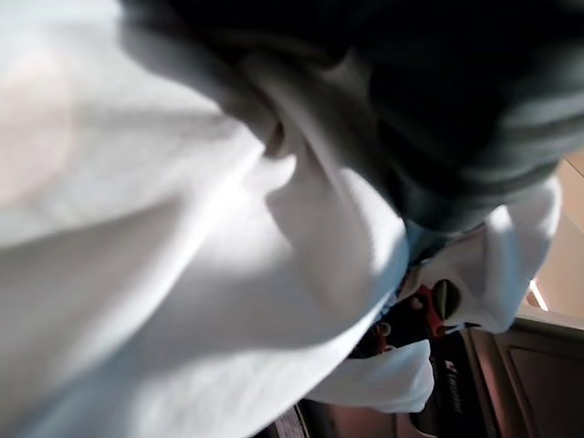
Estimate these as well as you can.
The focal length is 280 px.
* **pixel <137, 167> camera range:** 7.3 centimeters.
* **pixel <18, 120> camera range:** 6.9 centimeters.
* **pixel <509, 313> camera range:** 10.6 centimeters.
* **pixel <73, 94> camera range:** 7.4 centimeters.
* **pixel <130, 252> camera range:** 7.1 centimeters.
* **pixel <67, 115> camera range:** 7.3 centimeters.
